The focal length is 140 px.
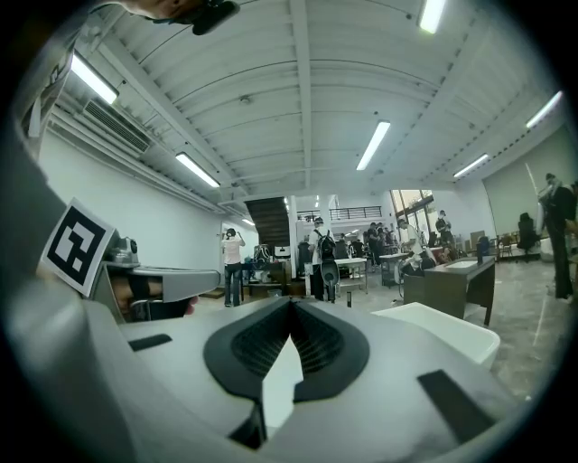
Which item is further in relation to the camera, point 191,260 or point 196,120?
point 191,260

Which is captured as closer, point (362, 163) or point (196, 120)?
point (196, 120)

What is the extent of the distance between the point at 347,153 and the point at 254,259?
2.942m

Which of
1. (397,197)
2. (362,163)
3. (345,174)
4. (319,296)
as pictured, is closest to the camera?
(362,163)

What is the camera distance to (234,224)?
5.008 meters

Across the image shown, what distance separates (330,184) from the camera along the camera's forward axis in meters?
3.479

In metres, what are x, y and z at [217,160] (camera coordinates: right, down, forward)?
(-1.346, -1.251, 2.191)

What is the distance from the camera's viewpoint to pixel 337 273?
2.233 metres

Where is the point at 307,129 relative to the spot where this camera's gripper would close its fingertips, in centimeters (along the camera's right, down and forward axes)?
(25.0, -143.6, 155.9)

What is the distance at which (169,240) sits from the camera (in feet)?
8.595

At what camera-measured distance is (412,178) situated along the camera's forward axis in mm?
3065

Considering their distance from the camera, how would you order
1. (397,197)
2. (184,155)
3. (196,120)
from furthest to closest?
(397,197) → (184,155) → (196,120)

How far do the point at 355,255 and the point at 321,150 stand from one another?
2754mm

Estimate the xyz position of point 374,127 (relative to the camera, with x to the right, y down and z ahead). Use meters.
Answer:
(1.332, -1.603, 1.661)

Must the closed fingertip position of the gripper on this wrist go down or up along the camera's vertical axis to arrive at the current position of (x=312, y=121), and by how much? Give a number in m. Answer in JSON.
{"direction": "up", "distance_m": 1.606}

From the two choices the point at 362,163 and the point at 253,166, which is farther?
the point at 253,166

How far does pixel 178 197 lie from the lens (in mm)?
2917

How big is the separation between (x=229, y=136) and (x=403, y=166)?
3.810 metres

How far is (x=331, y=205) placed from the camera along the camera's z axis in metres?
5.066

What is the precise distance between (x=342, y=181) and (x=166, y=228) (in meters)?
4.607

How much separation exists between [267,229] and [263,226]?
19.4 centimetres

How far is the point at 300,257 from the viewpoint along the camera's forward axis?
11.590 feet

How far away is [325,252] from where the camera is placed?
231.3 cm

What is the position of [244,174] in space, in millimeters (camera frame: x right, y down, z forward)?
(-1057, -1249, 2933)

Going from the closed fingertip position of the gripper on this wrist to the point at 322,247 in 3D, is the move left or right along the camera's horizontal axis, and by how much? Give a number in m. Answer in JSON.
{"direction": "right", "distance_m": 0.570}

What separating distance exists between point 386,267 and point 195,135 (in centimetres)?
456.8

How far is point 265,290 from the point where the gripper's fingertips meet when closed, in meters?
3.252
